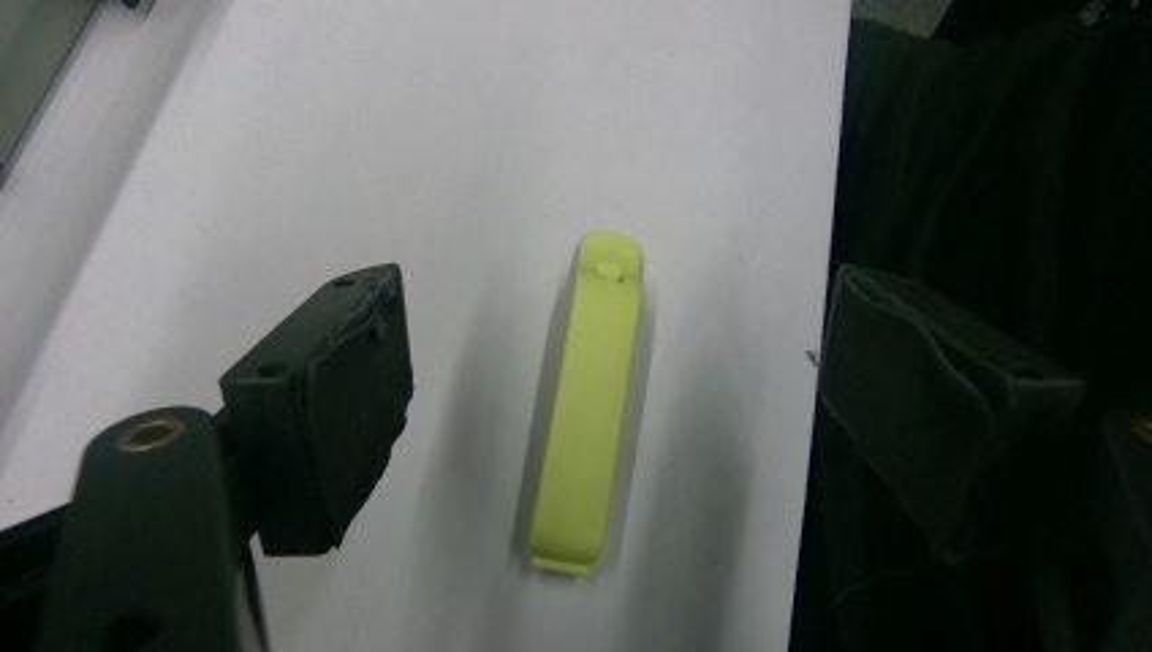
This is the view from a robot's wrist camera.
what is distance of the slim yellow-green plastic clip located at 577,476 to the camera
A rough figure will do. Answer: 11 cm
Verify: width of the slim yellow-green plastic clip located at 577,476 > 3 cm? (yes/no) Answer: no
